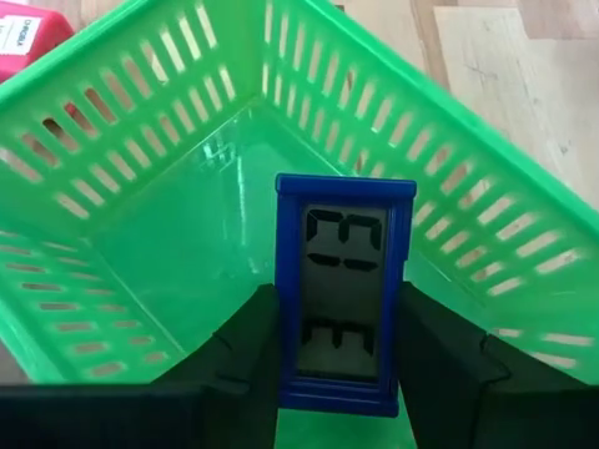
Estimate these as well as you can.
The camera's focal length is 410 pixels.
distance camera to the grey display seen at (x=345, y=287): 9.4 cm
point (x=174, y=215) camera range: 14.9 cm
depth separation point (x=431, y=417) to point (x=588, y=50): 11.3 cm
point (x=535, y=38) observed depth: 19.1 cm
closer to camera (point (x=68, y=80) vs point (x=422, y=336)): Point (x=422, y=336)
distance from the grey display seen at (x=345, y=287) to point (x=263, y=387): 3.3 cm
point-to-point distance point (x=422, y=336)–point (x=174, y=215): 10.2 cm
